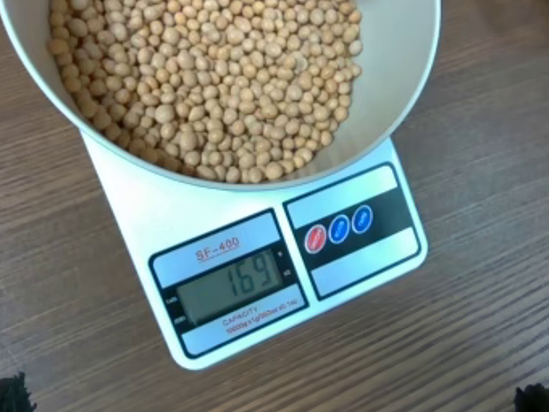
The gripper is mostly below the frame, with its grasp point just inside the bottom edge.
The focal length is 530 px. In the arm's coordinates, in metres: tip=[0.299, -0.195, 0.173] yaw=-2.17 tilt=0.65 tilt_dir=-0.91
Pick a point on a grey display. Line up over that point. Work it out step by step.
Grey display: at (238, 281)
Spot straight below the gripper: (207, 344)
Offset right in the image ≈ 0.014 m
Offset up in the image ≈ 0.031 m
Image right, in the arm's axes = (cos(yaw), sin(yaw)) = (cos(-2.17), sin(-2.17)) = (-0.564, -0.826)
Image up, in the arm's axes = (-sin(yaw), cos(yaw)) = (0.826, -0.564)
Move = offset right × image right + offset up × image up = 0.014 × (-0.564, -0.826) + 0.031 × (0.826, -0.564) = (0.018, -0.029) m
Target = tip + move = (0.299, -0.195) + (0.018, -0.029) = (0.317, -0.224) m
Length of the move = √(0.018² + (-0.029)²) = 0.034 m
Lined up before the move (within 0.02 m)? 0.034 ≥ 0.02, so no
